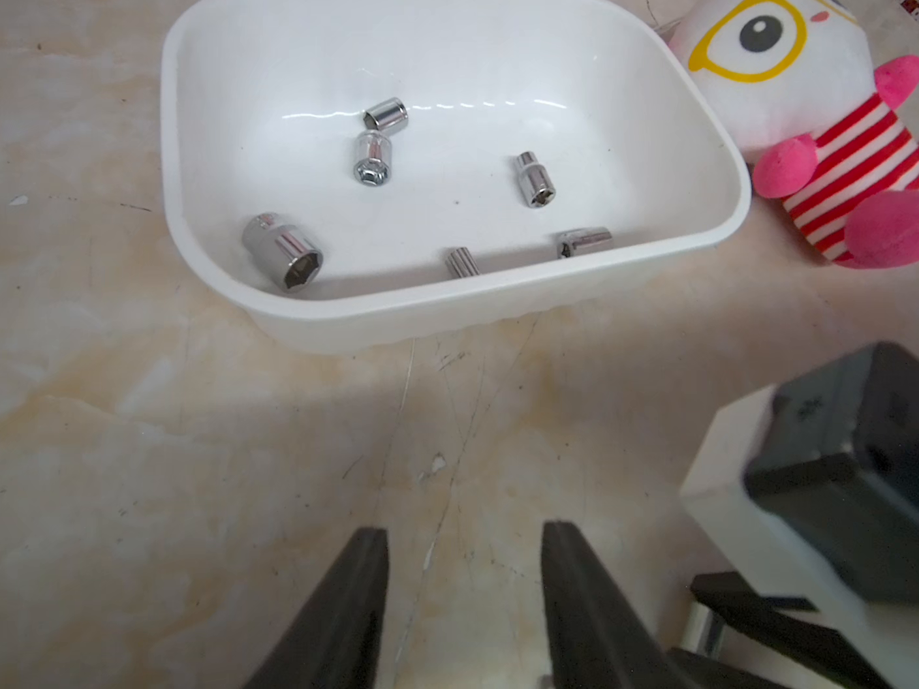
The sideways and vertical offset from the gripper's axis to the white storage box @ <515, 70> is 1.3 inches right and 3.3 inches up.
Straight-line range from the fingertips to the plush doll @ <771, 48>: 11.8 inches.
The distance from the fingertips to the small chrome socket @ <280, 246> is 5.7 inches.
Along where the gripper points, the separation between its tips and the white storage box is 9.5 inches.
